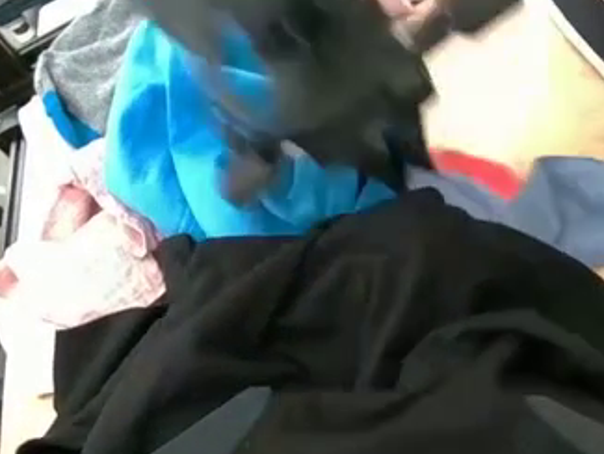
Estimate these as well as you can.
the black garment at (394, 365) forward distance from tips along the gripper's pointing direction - 13.6 cm.
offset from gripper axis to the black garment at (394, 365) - 1.1 cm right / 5.4 cm down.
